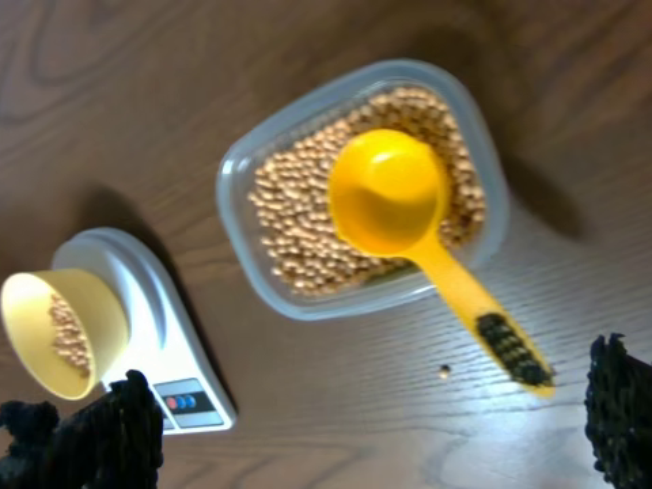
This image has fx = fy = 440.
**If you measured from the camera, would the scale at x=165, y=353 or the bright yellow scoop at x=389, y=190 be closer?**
Should be the bright yellow scoop.

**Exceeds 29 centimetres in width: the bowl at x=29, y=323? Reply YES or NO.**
NO.

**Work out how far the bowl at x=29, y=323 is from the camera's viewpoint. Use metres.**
The bowl at x=29, y=323 sits about 0.405 metres away.

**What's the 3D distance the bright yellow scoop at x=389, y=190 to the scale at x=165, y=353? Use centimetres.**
It's about 29.2 centimetres.

